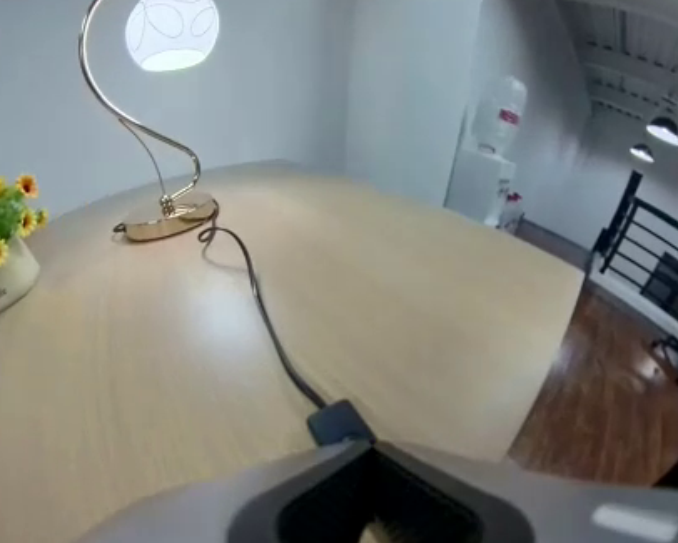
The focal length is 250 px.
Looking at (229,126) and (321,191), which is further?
(229,126)

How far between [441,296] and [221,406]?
7.06 inches

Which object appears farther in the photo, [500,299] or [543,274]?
[543,274]

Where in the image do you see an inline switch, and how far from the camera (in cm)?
[341,425], 9.8 cm

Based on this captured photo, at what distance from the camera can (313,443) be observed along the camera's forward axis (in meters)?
0.098

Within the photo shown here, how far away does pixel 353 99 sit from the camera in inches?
35.59

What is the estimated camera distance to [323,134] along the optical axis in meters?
0.923

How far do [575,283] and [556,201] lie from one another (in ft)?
13.045

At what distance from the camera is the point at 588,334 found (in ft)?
3.538

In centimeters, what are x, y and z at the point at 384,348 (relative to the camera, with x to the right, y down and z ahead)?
(2.9, 4.8, 15.1)

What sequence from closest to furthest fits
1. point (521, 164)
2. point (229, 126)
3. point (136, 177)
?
point (136, 177) < point (229, 126) < point (521, 164)

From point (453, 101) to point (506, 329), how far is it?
3.889 feet

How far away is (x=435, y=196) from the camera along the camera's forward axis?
3.914 ft

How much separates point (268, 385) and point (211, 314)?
0.260 feet

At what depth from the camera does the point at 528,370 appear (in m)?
0.134

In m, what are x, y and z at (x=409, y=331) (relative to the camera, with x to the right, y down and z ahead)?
(0.049, 0.040, 0.164)

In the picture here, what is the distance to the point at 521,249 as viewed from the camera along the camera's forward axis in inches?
11.71

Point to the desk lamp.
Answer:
[169, 27]

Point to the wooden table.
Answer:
(117, 398)

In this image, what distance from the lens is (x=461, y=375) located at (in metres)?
0.133
